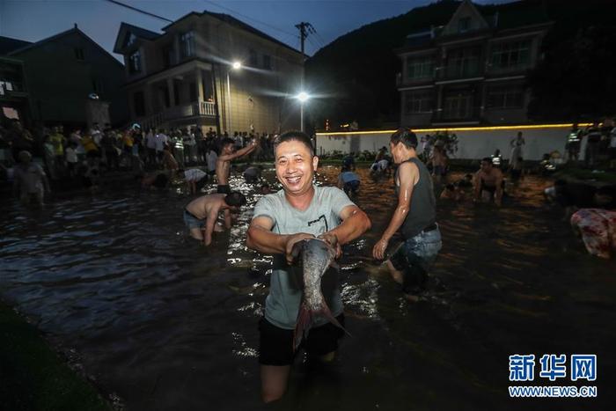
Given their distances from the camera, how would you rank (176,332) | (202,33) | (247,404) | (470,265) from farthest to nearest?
(202,33) > (470,265) > (176,332) > (247,404)

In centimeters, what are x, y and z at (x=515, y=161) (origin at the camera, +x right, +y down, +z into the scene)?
(1327, -282, 1961)

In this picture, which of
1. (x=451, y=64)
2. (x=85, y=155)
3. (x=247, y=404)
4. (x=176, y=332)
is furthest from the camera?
(x=451, y=64)

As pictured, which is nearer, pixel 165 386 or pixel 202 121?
pixel 165 386

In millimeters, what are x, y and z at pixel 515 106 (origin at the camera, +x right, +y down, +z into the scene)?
(21552, -10341, 31844)

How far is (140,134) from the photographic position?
68.1 feet

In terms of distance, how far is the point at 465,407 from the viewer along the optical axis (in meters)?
2.79

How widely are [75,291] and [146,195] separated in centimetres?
951

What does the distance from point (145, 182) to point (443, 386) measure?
15700 mm

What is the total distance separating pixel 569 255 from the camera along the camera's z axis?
6211mm

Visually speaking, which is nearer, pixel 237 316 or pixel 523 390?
pixel 523 390

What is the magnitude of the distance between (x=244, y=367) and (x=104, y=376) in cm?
141

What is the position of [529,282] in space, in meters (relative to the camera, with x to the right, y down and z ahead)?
(3.73, 1.30, 5.16)

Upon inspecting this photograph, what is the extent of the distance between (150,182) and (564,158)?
88.0 feet

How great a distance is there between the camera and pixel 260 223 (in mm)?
2367

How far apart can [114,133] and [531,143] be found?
29610mm

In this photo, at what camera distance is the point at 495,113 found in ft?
107

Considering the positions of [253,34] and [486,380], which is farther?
[253,34]

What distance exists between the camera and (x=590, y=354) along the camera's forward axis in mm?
3395

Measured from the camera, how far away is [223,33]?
29.5 m

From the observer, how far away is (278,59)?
35969mm

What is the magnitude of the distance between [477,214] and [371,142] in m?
22.9

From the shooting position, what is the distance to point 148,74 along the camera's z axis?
3206cm
